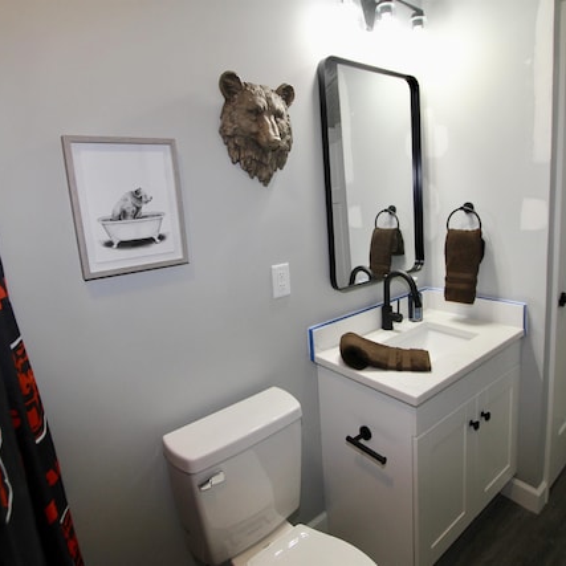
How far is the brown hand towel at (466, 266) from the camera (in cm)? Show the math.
Opposite edges: (464, 229), (464, 304)
Actual span ≈ 34.7 cm
Apparent span = 304 - 229 = 75 px
Focal length ≈ 390 px
Depth = focal length × actual span / apparent span = 390 × 34.7 / 75 = 180.4 cm
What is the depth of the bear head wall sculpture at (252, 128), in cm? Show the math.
Opposite edges: (262, 84), (262, 185)
Actual span ≈ 32.3 cm
Apparent span = 185 - 84 = 101 px
Depth = focal length × actual span / apparent span = 390 × 32.3 / 101 = 124.7 cm
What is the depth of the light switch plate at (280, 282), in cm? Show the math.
Opposite edges: (279, 263), (281, 297)
Actual span ≈ 12.7 cm
Apparent span = √((281 - 279)² + (297 - 263)²) = 34 px
Depth = focal length × actual span / apparent span = 390 × 12.7 / 34 = 145.7 cm
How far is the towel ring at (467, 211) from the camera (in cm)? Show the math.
Opposite edges: (445, 222), (481, 222)
Actual span ≈ 16.8 cm
Apparent span = 481 - 445 = 36 px
Depth = focal length × actual span / apparent span = 390 × 16.8 / 36 = 182.0 cm
